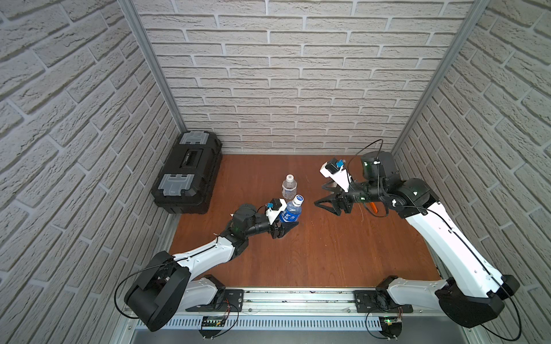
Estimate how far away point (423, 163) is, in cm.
99.6
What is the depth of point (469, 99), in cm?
74.8
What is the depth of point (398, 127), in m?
1.123
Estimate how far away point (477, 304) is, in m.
0.378
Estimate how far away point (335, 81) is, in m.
0.930
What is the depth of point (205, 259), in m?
0.514
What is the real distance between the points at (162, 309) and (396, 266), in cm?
82.1
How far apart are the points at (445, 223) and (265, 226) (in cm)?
48.8
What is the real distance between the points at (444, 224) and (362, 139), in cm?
83.7
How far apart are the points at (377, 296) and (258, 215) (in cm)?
47.4
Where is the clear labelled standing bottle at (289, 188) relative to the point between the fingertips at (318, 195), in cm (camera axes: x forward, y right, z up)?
23.1, -8.2, 0.7
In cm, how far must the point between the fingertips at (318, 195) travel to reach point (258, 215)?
19.3
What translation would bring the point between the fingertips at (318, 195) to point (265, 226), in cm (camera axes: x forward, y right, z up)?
6.4, -17.0, -11.1
